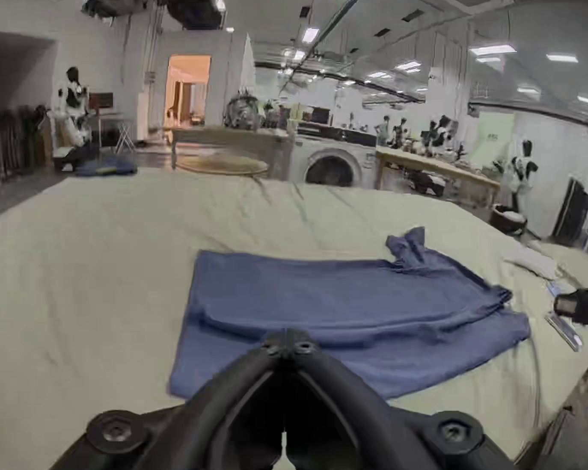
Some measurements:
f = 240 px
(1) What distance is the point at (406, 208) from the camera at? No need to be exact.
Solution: 100 centimetres
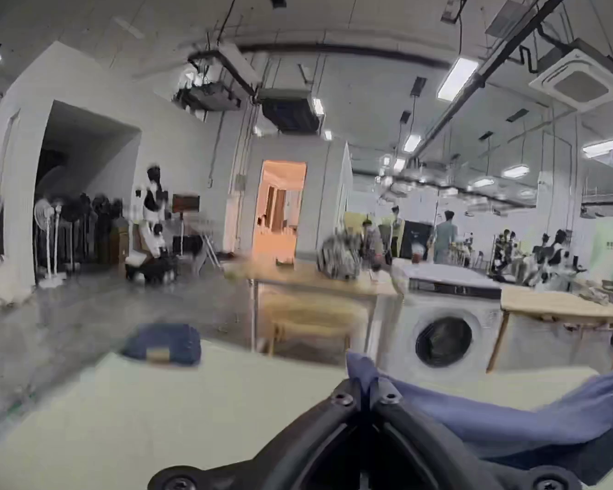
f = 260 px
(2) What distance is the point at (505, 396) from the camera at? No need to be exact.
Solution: 59 centimetres
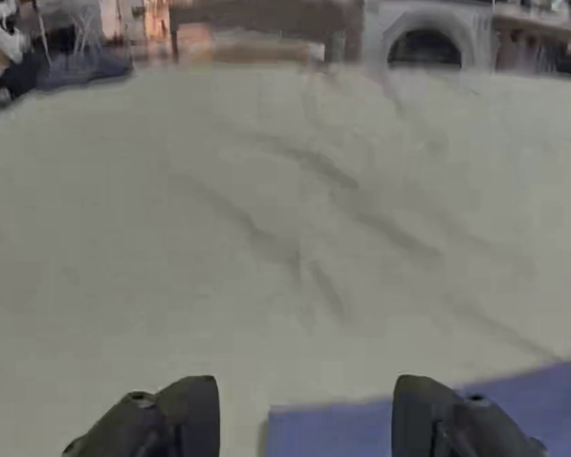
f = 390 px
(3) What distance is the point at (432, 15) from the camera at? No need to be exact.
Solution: 140 centimetres
